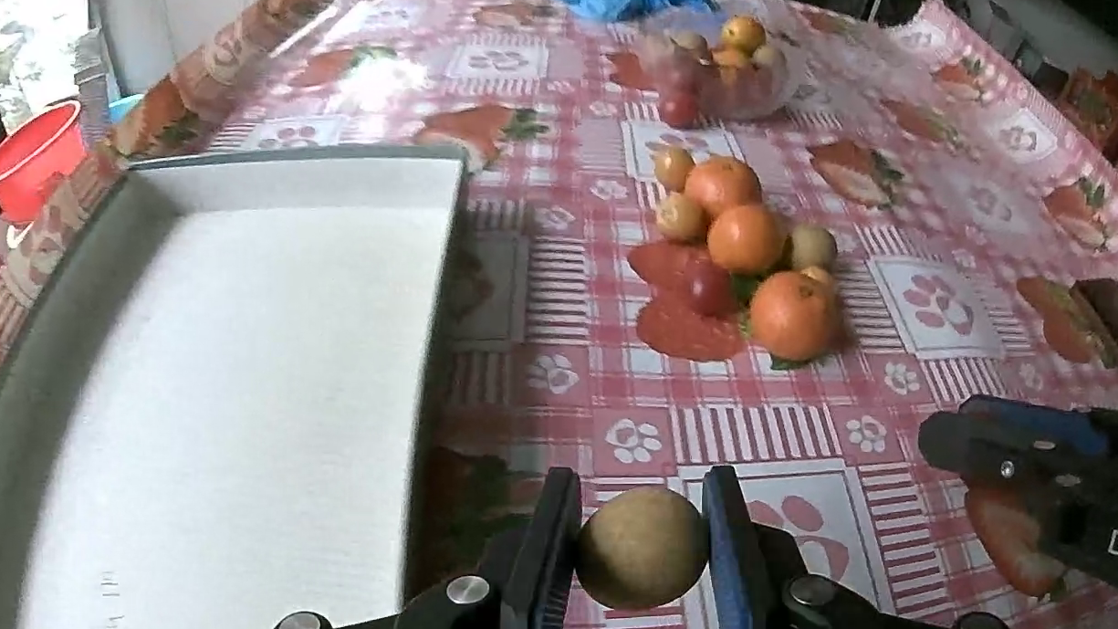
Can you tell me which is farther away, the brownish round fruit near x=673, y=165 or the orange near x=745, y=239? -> the brownish round fruit
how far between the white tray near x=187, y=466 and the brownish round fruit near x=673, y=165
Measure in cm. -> about 27.1 cm
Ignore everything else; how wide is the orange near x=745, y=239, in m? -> about 0.036 m
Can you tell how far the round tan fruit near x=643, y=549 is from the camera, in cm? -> about 10.0 cm
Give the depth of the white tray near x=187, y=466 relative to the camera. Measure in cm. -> about 15.3 cm
